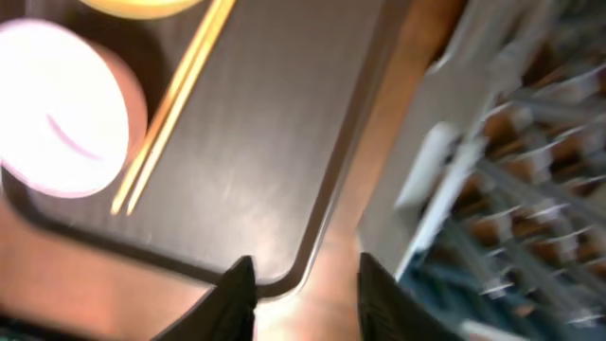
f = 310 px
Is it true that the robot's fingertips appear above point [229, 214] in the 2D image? No.
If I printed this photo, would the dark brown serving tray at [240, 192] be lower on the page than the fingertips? No.
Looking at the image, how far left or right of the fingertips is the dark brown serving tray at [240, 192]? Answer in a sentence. To line the gripper up with the dark brown serving tray at [240, 192], it needs to move 2.1 in left.
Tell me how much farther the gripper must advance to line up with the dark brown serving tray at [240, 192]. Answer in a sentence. The along-axis distance from the fingertips to the dark brown serving tray at [240, 192] works out to 6.5 in.
